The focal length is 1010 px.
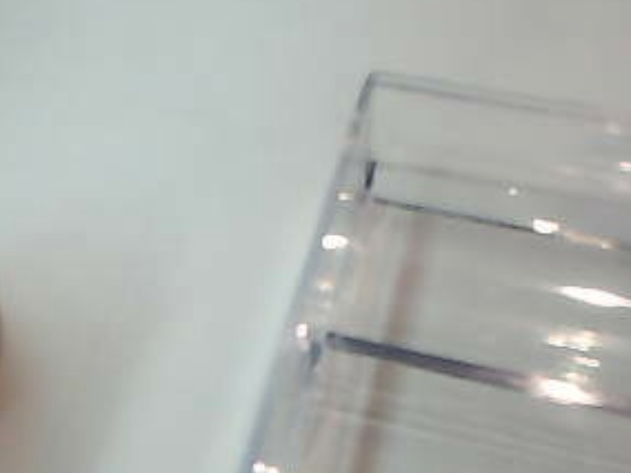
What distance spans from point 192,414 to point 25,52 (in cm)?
8.9

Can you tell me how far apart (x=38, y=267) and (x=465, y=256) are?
71 mm

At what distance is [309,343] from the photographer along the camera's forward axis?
0.520ft

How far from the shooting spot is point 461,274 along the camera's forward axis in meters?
0.167

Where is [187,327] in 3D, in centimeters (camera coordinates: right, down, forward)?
(-2.0, 1.5, 16.0)

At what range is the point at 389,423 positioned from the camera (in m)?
0.150

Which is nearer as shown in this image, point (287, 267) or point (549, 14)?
point (287, 267)

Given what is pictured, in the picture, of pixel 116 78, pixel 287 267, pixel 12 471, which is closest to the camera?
pixel 12 471

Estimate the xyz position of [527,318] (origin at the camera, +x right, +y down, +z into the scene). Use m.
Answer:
(0.033, 0.013, 0.163)

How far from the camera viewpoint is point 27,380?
0.153m

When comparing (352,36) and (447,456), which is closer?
(447,456)

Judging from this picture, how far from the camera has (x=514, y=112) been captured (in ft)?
0.625

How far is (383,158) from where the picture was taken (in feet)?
0.600

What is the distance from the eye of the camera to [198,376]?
154 millimetres

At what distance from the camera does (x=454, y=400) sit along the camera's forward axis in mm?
153

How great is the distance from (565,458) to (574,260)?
0.118 ft

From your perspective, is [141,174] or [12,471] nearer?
[12,471]

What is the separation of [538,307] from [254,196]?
0.051 metres

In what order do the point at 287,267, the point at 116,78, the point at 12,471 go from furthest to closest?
the point at 116,78 > the point at 287,267 > the point at 12,471

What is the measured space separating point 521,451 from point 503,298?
0.027m

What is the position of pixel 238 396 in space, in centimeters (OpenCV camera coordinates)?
(-1.2, 2.4, 15.2)

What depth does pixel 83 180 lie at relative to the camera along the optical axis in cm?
17.8
